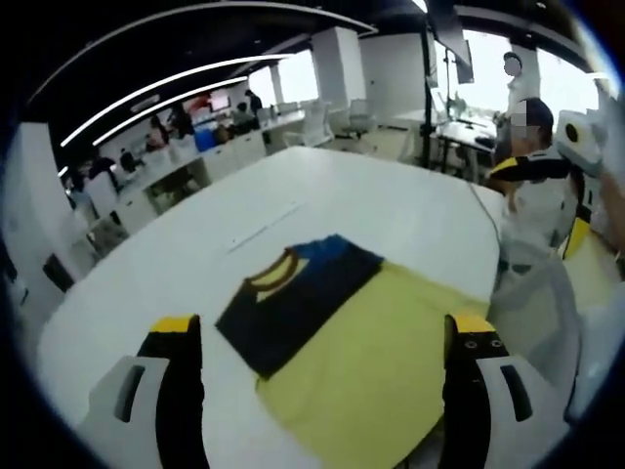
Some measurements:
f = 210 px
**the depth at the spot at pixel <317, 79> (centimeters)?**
374.0 centimeters.

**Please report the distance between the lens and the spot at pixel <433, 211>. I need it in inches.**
20.5 inches.

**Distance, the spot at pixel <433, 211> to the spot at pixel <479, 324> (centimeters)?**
52.6 centimeters.

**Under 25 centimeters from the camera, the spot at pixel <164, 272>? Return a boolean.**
False

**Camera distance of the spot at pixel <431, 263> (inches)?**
15.2 inches.

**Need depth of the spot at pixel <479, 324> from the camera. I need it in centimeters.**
6.5 centimeters.

